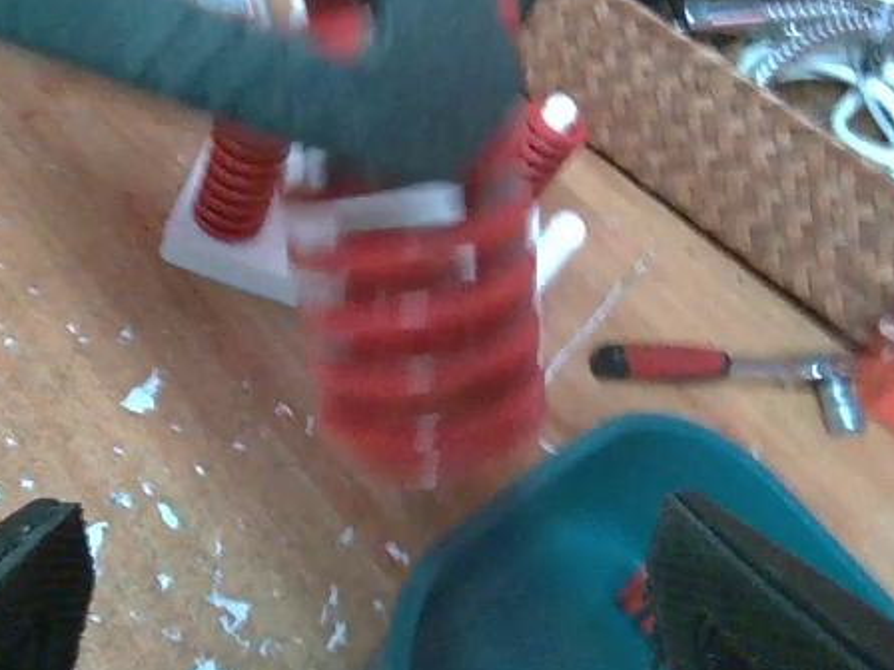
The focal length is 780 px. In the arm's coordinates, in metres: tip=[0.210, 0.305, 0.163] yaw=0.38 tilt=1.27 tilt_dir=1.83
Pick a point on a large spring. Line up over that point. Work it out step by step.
Large spring: at (430, 330)
Spot straight below the gripper: (370, 532)
Offset right in the picture ≈ -0.007 m (measured in the arm's xy plane; from this camera angle, the point appears right of the landing spot)
Offset up in the picture ≈ 0.005 m
Picture right, in the arm's axes = (cos(yaw), sin(yaw)) = (cos(0.38), sin(0.38)) = (0.929, 0.371)
Picture up, in the arm's axes = (-sin(yaw), cos(yaw)) = (-0.371, 0.929)
Move = offset right * picture right + offset up * picture up = -0.007 * (0.929, 0.371) + 0.005 * (-0.371, 0.929) = (-0.008, 0.002) m
Goal = tip + move = (0.210, 0.305) + (-0.008, 0.002) = (0.202, 0.307) m
Distance to move = sqrt((-0.008)^2 + 0.002^2) = 0.008 m
Lined up before the move (within 0.02 m)? 0.008 < 0.02, so yes
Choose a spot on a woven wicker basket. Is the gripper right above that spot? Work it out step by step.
Woven wicker basket: at (729, 130)
Spot straight below the gripper: (370, 532)
Offset right in the picture ≈ 0.230 m
Offset up in the picture ≈ 0.295 m
Picture right, in the arm's axes = (cos(yaw), sin(yaw)) = (cos(0.38), sin(0.38)) = (0.929, 0.371)
Picture up, in the arm's axes = (-sin(yaw), cos(yaw)) = (-0.371, 0.929)
Move = offset right * picture right + offset up * picture up = 0.230 * (0.929, 0.371) + 0.295 * (-0.371, 0.929) = (0.104, 0.359) m
Goal = tip + move = (0.210, 0.305) + (0.104, 0.359) = (0.314, 0.664) m
Distance to move = sqrt(0.104^2 + 0.359^2) = 0.374 m
Lined up (within 0.02 m)? 0.374 >= 0.02, so no
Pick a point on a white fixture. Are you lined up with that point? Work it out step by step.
White fixture: at (230, 254)
Spot straight below the gripper: (370, 532)
Offset right in the picture ≈ -0.010 m
Offset up in the picture ≈ 0.169 m
Picture right, in the arm's axes = (cos(yaw), sin(yaw)) = (cos(0.38), sin(0.38)) = (0.929, 0.371)
Picture up, in the arm's axes = (-sin(yaw), cos(yaw)) = (-0.371, 0.929)
Move = offset right * picture right + offset up * picture up = -0.010 * (0.929, 0.371) + 0.169 * (-0.371, 0.929) = (-0.072, 0.153) m
Goal = tip + move = (0.210, 0.305) + (-0.072, 0.153) = (0.138, 0.458) m
Distance to move = sqrt((-0.072)^2 + 0.153^2) = 0.169 m
Lined up (within 0.02 m)? 0.169 >= 0.02, so no
